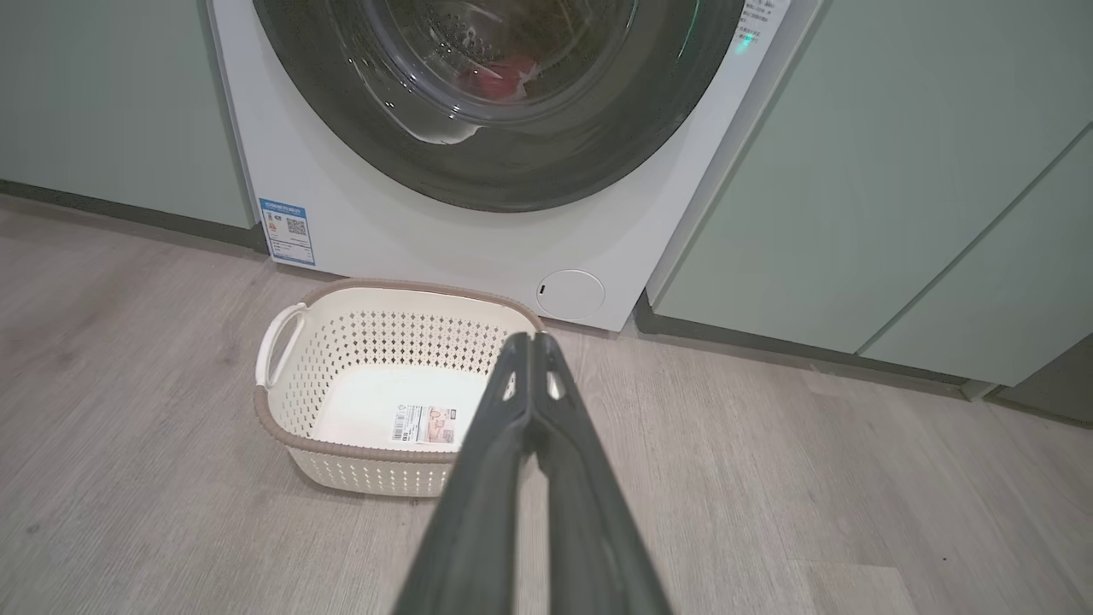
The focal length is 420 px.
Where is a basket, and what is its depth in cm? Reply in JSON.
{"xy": [393, 347], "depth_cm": 60.0}
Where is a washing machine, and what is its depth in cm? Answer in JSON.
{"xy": [480, 135], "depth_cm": 50.5}
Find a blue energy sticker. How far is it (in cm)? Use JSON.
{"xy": [283, 216], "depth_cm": 63.2}
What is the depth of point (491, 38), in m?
0.485
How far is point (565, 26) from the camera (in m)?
0.462
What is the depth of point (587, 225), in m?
0.609
